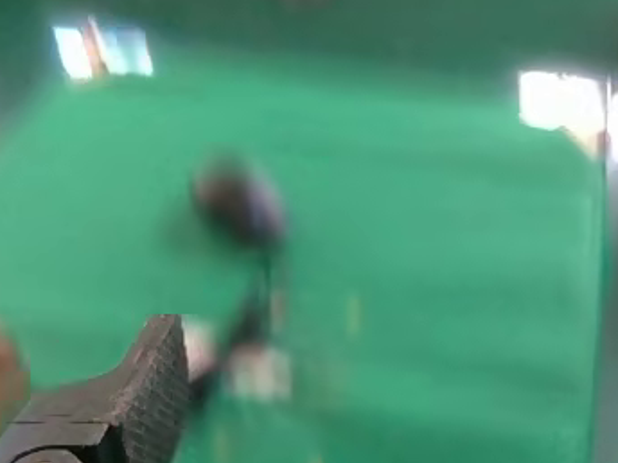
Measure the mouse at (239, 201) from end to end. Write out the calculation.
Physical size ≈ 9.3 cm
Edge pixels: (200, 172), (284, 236)
Apparent size = √((284 - 200)² + (236 - 172)²) = 106 px
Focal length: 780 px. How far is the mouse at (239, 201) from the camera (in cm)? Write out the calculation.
Depth = focal length · physical size / apparent size = 780 · 9.3 / 106 = 68.4 cm
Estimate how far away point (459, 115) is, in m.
0.801
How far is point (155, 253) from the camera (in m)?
0.655
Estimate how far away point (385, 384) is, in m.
0.569
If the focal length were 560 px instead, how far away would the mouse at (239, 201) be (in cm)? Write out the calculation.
Depth = focal length · physical size / apparent size = 560 · 9.3 / 106 = 49.1 cm
